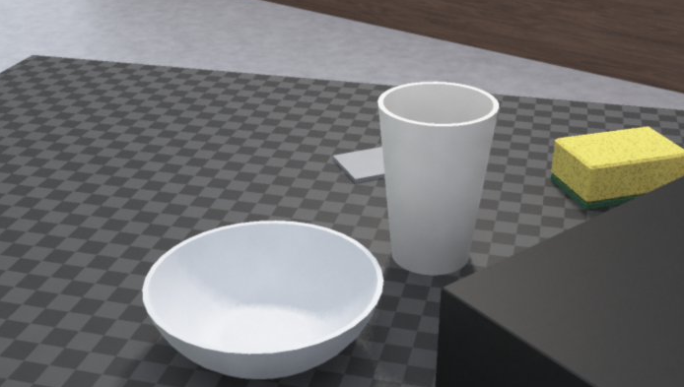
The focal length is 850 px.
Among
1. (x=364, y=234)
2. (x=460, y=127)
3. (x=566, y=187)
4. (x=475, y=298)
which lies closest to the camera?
(x=475, y=298)

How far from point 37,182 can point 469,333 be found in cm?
41.6

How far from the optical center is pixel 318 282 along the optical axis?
532 mm

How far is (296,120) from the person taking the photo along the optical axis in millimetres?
805

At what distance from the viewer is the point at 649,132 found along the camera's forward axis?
68.4cm

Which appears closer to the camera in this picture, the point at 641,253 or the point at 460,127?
the point at 641,253

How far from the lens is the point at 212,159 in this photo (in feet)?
2.394

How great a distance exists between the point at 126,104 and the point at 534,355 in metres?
0.567

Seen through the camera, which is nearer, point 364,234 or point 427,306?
point 427,306

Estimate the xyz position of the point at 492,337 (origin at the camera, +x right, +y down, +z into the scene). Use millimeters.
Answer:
(73, 70, 412)

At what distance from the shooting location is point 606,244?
0.471m

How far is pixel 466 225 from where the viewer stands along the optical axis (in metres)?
0.553

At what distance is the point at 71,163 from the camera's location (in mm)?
722

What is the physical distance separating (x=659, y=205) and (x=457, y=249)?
12.9cm

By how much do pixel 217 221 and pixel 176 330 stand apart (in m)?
0.160

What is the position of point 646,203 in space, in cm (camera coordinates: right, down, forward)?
(18.4, 0.6, 51.4)

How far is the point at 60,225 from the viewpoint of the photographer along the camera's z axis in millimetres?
629
